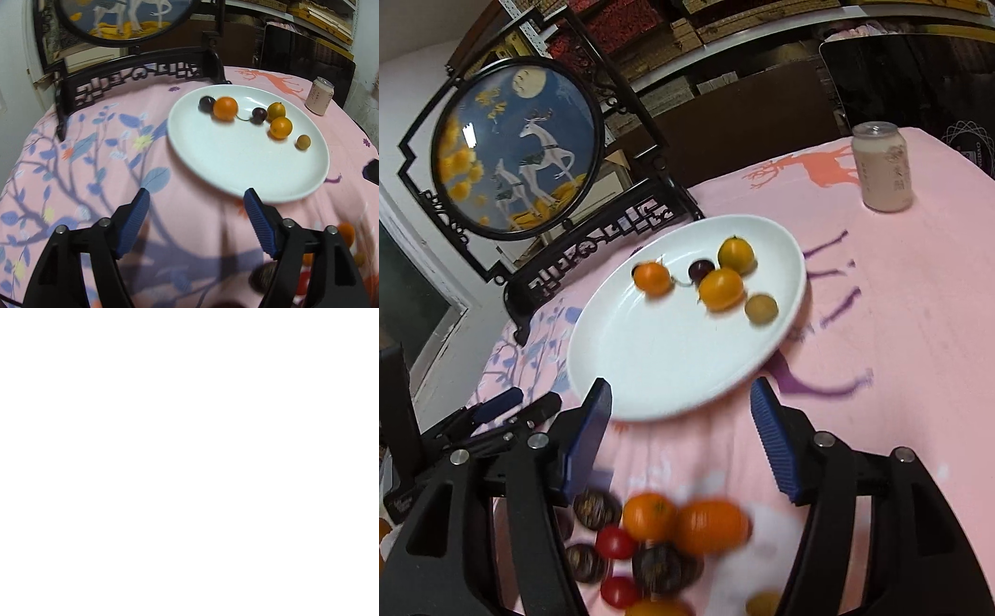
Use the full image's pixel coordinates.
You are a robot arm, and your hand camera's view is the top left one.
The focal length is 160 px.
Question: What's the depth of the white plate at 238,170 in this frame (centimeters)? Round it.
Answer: 20 centimeters

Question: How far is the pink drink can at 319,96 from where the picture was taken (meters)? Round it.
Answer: 0.29 meters

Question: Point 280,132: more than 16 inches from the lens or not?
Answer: No

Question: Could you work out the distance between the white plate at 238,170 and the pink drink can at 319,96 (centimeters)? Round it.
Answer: 31 centimeters

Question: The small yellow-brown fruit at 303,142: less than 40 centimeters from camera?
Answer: Yes

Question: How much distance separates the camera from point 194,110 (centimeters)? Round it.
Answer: 27 centimeters

